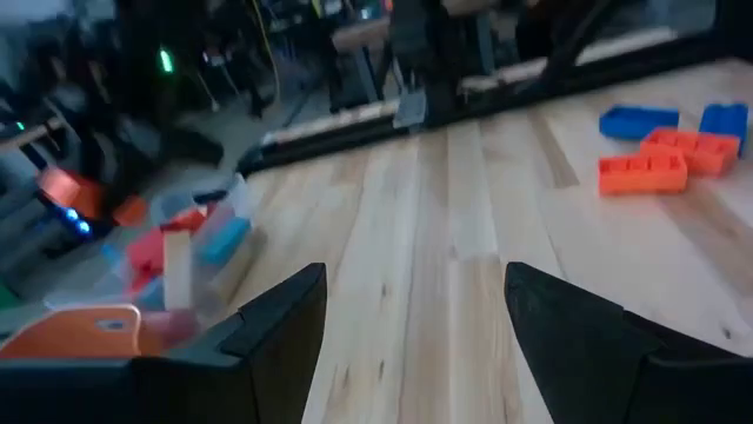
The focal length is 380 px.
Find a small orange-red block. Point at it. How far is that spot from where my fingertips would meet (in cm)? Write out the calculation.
Where the fingertips would meet: at (415, 282), depth ≈ 11.0 cm
Small orange-red block: at (631, 174), depth ≈ 32.7 cm
Forward = object depth - fingertip depth = 32.7 - 11.0 = 21.7 cm
Right of the fingertips ≈ 20.8 cm
Down from the fingertips ≈ -5.4 cm
Straight-line distance = √(forward² + right² + down²) = √(21.7² + 20.8² + (-5.4)²) = 30.5 cm
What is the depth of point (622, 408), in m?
0.062
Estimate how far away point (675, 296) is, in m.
0.250
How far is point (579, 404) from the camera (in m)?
0.073
